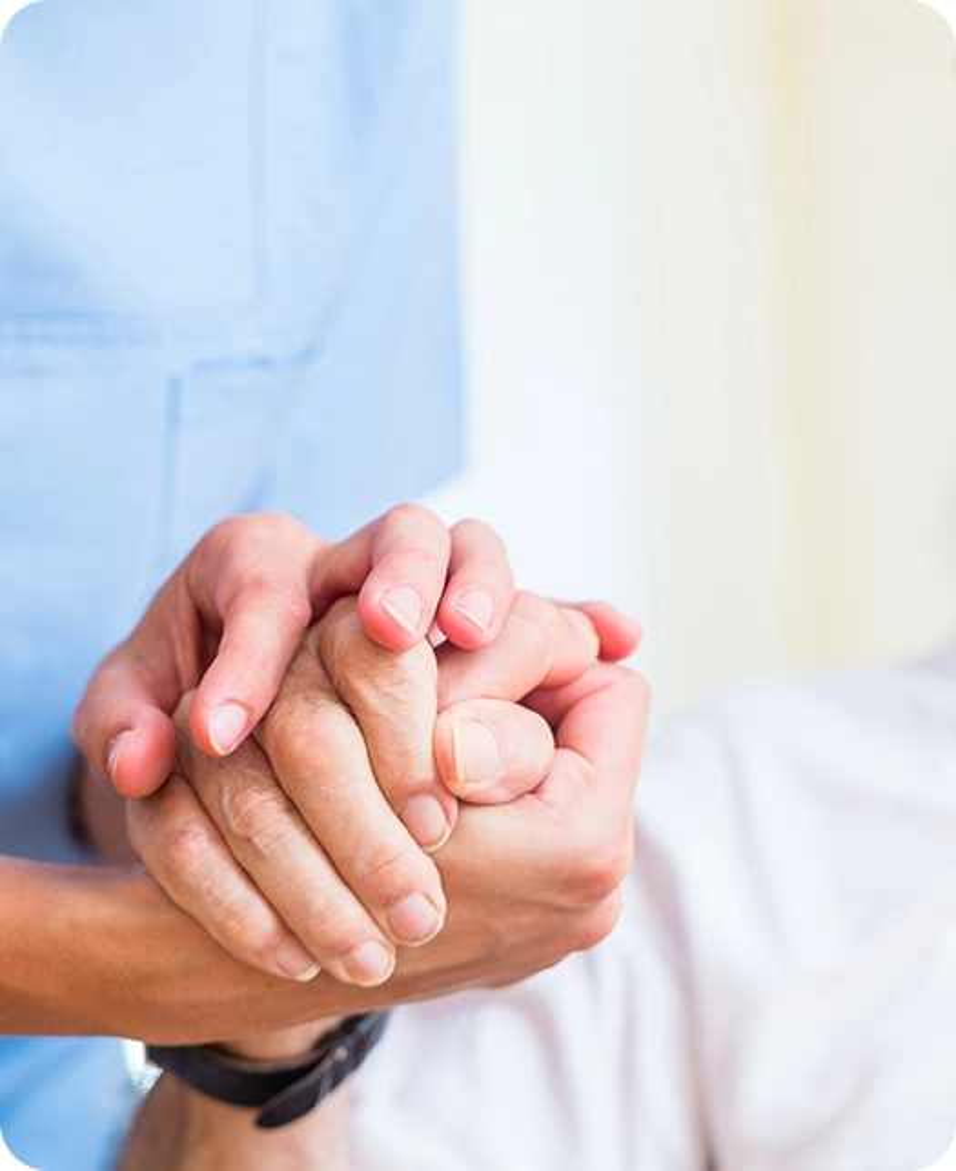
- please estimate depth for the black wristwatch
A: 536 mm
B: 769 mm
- A: 536 mm
